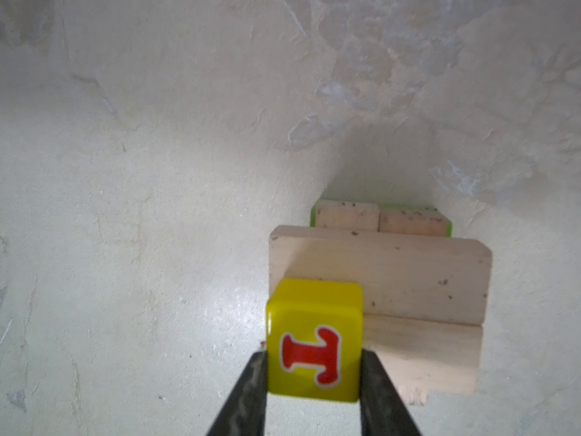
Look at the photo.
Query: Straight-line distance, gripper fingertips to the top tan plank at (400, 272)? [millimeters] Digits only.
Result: 42
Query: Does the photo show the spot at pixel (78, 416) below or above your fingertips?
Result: below
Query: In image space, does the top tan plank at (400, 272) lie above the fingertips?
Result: yes
